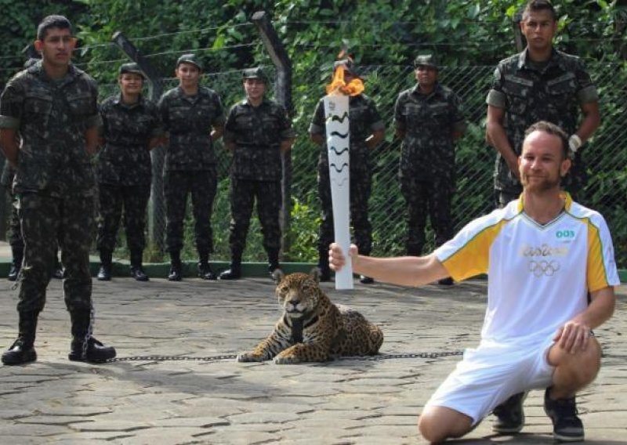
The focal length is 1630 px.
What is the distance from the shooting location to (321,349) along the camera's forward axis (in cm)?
979

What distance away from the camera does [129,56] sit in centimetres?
1670

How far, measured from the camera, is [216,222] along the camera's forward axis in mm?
17797

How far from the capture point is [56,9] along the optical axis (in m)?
24.8

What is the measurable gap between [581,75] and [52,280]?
6862 millimetres

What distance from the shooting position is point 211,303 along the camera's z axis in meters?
13.6

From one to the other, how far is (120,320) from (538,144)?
19.3ft

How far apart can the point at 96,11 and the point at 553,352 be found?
16805 millimetres

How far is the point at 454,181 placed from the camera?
15328 mm

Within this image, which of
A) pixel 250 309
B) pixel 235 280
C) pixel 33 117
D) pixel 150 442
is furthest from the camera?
pixel 235 280

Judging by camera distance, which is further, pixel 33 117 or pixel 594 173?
pixel 594 173

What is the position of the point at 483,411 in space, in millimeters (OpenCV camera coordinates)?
(715, 794, 6848)

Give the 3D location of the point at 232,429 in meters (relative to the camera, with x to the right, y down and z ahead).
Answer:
(-0.36, 0.93, 7.31)

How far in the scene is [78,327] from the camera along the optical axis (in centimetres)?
964

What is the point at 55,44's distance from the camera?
30.6 feet

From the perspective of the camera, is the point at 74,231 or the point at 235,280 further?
the point at 235,280

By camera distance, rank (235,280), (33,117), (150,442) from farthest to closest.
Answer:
(235,280) → (33,117) → (150,442)

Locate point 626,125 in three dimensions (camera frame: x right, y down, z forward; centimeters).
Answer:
(303, -94, 1580)

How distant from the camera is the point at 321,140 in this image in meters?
15.3

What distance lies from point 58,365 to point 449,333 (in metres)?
3.19

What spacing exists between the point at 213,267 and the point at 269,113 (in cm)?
195

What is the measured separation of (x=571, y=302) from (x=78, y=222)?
3.61m

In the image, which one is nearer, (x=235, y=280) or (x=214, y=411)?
(x=214, y=411)
